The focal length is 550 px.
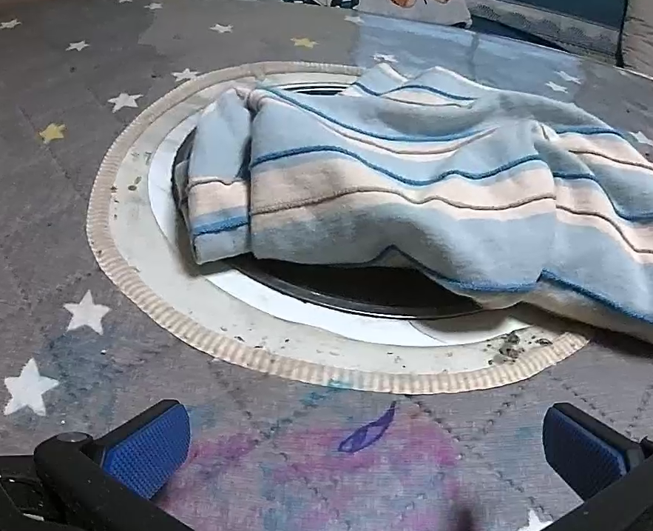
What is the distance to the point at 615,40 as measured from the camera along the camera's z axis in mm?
1679

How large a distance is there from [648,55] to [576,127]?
1.74 m

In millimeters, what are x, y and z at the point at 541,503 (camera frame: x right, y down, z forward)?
(76, 85, 173)

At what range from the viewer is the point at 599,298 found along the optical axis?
224 millimetres

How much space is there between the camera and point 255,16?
1.706ft

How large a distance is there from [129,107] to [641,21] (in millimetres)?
1898

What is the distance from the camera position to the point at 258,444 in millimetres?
183

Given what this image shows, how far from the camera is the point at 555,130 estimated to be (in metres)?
0.30

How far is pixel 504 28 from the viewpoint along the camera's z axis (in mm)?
1650

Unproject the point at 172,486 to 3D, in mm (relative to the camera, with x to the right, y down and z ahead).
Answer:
(-52, 72, 167)

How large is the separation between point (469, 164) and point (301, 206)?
3.42 inches

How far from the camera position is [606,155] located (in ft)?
0.92

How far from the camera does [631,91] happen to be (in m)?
0.52

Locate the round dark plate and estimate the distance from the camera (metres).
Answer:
(350, 289), 0.245 metres

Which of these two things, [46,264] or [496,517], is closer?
[496,517]

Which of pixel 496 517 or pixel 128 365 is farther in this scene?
pixel 128 365

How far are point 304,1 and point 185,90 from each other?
1124mm

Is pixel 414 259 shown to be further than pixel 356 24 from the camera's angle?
No
